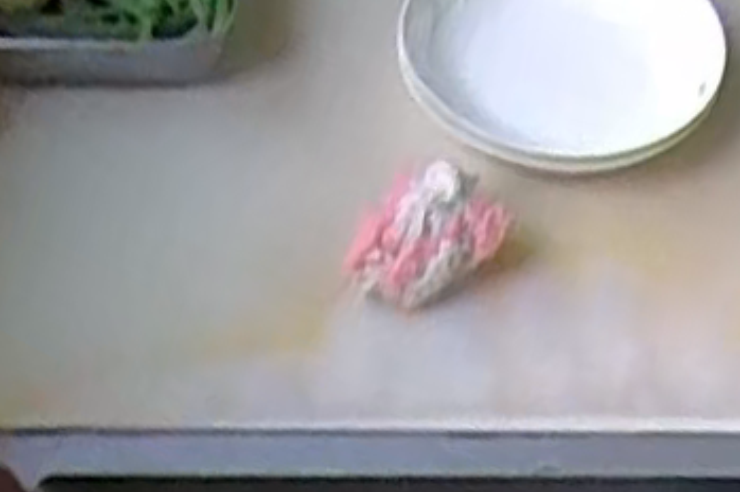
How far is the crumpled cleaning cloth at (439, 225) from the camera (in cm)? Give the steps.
Edge pixels: (475, 177), (363, 293)
True size ≈ 8.1 cm
Apparent size = √((475 − 363)² + (293 − 177)²) = 161 px
Focal length ≈ 1310 px
Depth = focal length × true size ÷ apparent size = 1310 × 8.1 ÷ 161 = 65.9 cm
